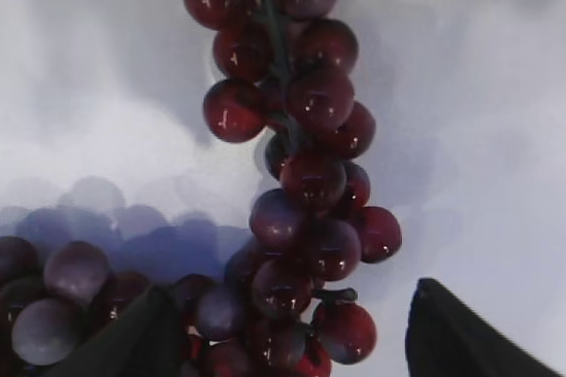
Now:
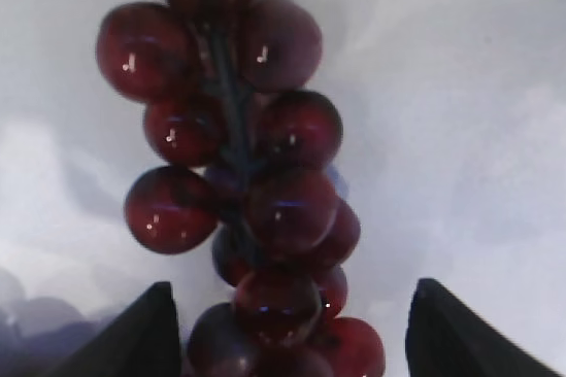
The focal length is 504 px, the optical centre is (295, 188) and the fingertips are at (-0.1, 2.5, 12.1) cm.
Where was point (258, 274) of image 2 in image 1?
[299, 155]
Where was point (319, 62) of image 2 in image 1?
out of view
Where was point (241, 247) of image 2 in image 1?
[287, 145]
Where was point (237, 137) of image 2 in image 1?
[280, 54]
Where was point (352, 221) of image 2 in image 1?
[368, 117]
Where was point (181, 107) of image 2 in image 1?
[240, 33]
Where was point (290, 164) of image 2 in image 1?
[318, 67]
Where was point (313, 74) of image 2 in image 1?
[334, 6]
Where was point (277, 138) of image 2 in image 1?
[309, 54]
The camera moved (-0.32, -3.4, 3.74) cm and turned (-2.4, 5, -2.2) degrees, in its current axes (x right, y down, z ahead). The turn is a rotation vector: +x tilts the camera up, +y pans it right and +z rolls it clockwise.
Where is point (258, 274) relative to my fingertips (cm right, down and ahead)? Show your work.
In image 1: (299, 155)
Lens distortion: small
With the camera's turn undone = (299, 155) rotated by (2.4, -5, 2.2) degrees = (257, 133)
Shift in y = 133 - 274 = -141 px
Pixels from centre = 133 - 188 = -55 px
Depth = (focal length * move down - pixels from centre * move ahead) / shift = (504 * (-3.4) - (-55) * 3.74) / (-141) = (-1713.6 - (-205.7)) / (-141) = -1507.9 / (-141) = 10.7 cm
Right of the camera = (x - centre x) * depth / focal length = (258 - 295) * 10.7 / 504 = -0.8 cm
Down from the camera = (y - centre y) * depth / focal length = (274 - 188) * 10.7 / 504 = 1.8 cm
Offset = (right, down, depth) - fingertips = (-0.8, 1.8, 10.7) - (-0.1, 2.5, 12.1) = (-0.7, -0.7, -1.4) cm
Between the fingers? maybe
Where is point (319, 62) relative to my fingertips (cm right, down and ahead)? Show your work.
In image 1: out of view, so can't triangulate
Depth by eye ~ 10.5 cm
Right of the camera = (x - centre x) * depth / focal length = (319 - 295) * 10.5 / 504 = 0.5 cm
Down from the camera = (y - centre y) * depth / focal length = (62 - 188) * 10.5 / 504 = -2.6 cm
Offset = (right, down, depth) - fingertips = (0.5, -2.6, 10.5) - (-0.1, 2.5, 12.1) = (0.6, -5.1, -1.6) cm
Between the fingers? no
